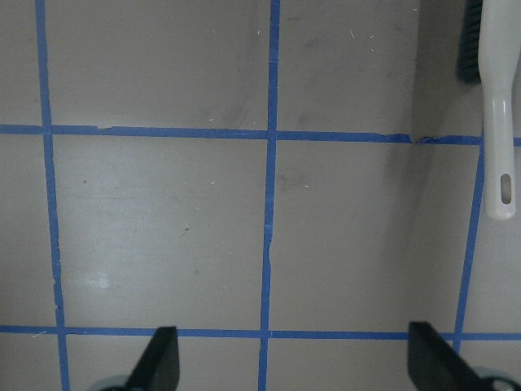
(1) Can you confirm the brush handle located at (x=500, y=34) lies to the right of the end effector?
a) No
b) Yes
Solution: b
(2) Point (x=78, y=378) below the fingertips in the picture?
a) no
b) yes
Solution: b
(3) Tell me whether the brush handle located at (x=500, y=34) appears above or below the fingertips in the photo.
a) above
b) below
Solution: a
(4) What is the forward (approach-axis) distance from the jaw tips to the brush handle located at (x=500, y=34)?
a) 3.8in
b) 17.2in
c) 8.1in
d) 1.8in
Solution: c
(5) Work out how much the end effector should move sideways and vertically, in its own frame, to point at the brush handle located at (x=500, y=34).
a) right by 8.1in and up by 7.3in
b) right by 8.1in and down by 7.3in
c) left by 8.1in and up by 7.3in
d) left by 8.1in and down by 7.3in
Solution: a
